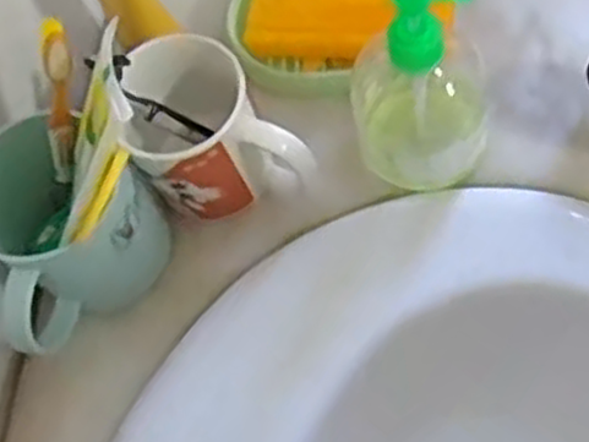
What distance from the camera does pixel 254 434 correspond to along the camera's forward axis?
54.4 centimetres

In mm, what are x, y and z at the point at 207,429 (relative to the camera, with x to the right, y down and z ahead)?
(-49, 120, 540)

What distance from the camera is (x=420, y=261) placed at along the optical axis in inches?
21.30

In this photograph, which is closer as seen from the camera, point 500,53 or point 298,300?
point 298,300

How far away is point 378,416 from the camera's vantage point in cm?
55.0

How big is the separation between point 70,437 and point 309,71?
274mm

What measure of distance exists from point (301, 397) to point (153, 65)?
0.707ft

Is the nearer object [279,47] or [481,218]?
[481,218]

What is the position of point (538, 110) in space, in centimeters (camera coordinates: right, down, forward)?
(16.6, -7.5, 58.8)

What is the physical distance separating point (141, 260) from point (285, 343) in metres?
0.099

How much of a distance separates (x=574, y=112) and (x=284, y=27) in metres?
0.204

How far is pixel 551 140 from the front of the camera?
0.574 meters

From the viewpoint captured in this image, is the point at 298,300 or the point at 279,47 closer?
the point at 298,300

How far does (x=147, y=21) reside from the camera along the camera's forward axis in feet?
1.835

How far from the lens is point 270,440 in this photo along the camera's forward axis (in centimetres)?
54.5

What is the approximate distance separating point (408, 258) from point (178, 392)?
0.507 feet

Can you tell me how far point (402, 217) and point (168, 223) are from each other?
0.495ft

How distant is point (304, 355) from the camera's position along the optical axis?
21.52 inches

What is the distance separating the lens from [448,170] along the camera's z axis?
1.816 ft

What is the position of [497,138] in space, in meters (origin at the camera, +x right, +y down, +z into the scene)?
(0.135, -0.054, 0.578)

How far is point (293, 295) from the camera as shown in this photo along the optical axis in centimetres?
54.5
